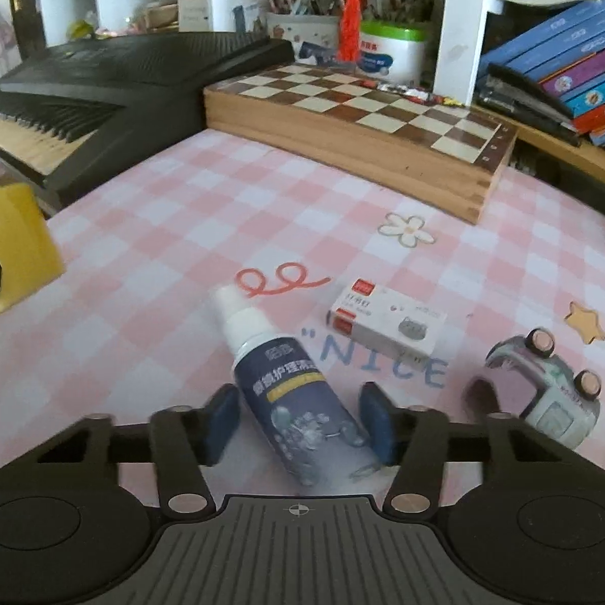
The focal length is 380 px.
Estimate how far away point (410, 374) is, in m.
0.177
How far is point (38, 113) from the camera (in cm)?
42.1
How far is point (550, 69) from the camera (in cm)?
30.1
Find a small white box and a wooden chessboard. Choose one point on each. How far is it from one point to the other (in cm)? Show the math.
Small white box: pixel (388, 322), depth ≈ 18.0 cm
Wooden chessboard: pixel (441, 156), depth ≈ 24.1 cm
Difference in the image plane ≈ 12.5 cm
Depth difference = 24.1 - 18.0 = 6.1 cm
Total distance = √(difference in the image plane² + depth difference²) = √(12.5² + 6.1²) = 13.9 cm
